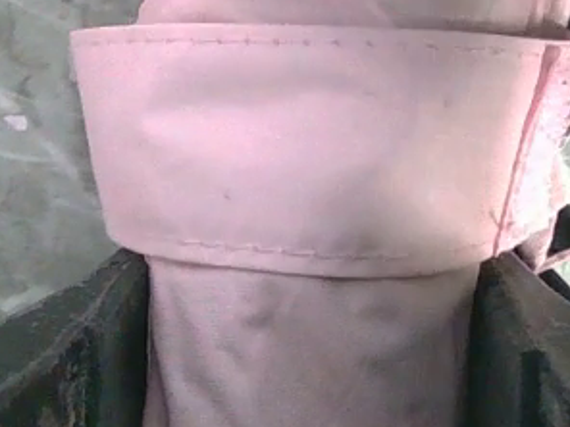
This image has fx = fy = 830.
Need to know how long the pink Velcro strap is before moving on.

Approx. 6.5 cm

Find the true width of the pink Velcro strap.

Approx. 3.0 cm

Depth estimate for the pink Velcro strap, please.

Approx. 10.0 cm

